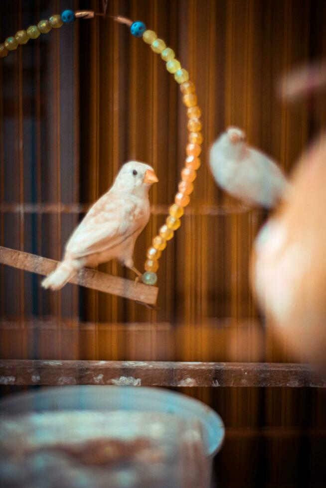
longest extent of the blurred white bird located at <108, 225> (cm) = 9.7
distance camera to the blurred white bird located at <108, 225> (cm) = 41.0
